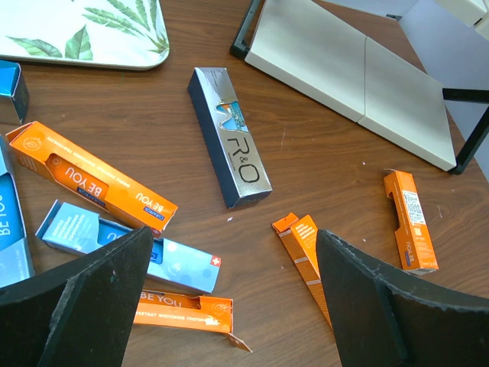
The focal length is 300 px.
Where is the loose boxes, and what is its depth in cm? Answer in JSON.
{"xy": [92, 180], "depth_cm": 29.1}
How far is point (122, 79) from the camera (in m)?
0.38
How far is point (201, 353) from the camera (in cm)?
29.5
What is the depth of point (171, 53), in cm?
43.5
